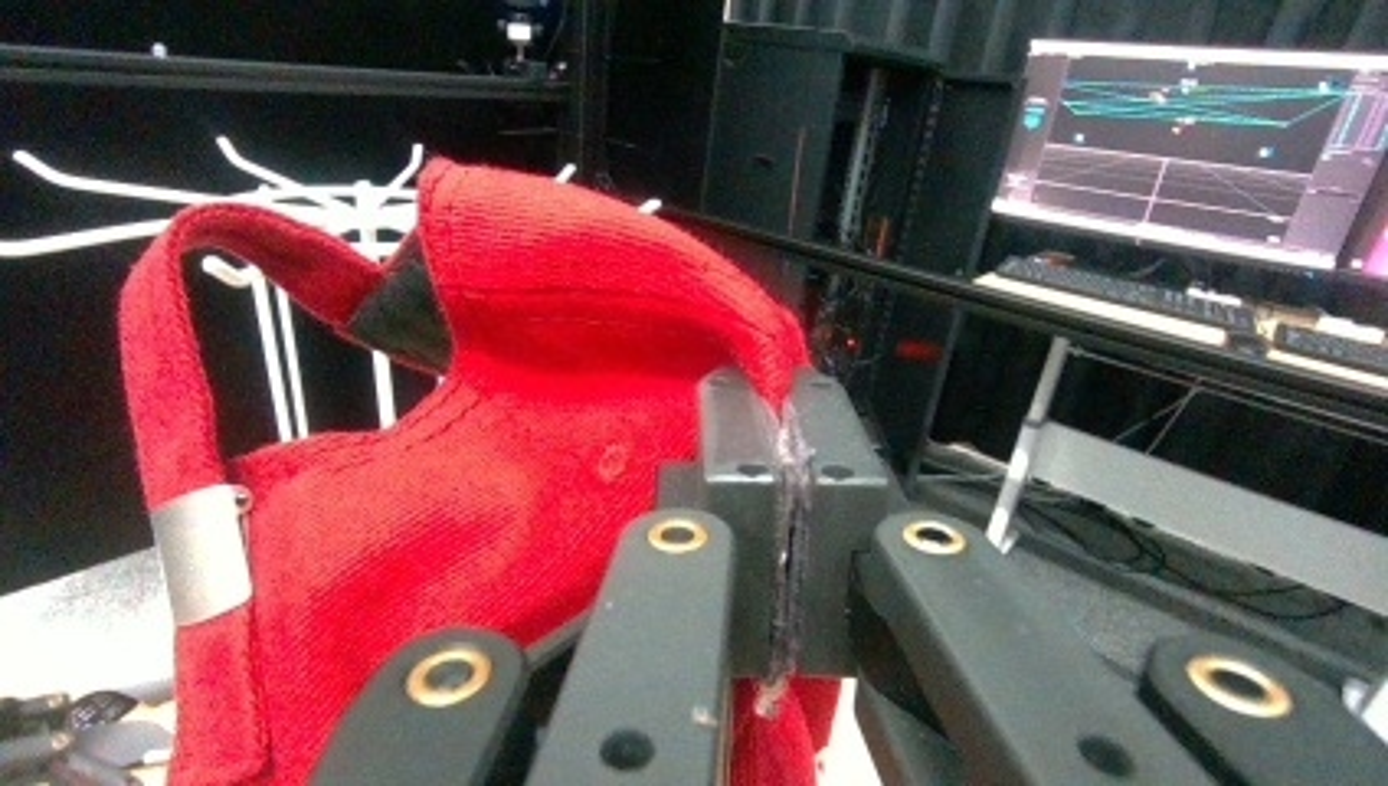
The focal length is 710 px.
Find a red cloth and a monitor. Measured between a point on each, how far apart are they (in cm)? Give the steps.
Red cloth: at (482, 555), depth ≈ 13.6 cm
Monitor: at (1193, 149), depth ≈ 132.8 cm
Offset in the image plane ≈ 109.7 cm
Depth offset = 132.8 - 13.6 = 119.2 cm
Straight-line distance = sqrt(offset in the image plane^2 + depth offset^2) = sqrt(109.7^2 + 119.2^2) = 162.0 cm
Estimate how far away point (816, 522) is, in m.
0.081
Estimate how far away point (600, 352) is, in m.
0.142
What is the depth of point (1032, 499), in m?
2.095
